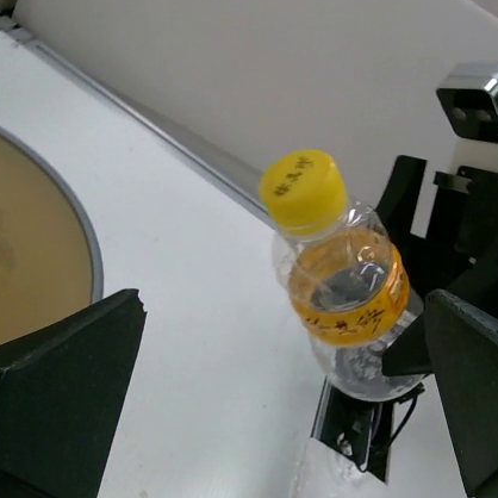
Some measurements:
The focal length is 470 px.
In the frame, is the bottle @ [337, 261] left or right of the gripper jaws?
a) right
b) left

a) right

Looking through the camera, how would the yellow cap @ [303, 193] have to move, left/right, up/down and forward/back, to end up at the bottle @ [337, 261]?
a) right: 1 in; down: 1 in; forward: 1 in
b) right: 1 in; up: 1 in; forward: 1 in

a) right: 1 in; down: 1 in; forward: 1 in

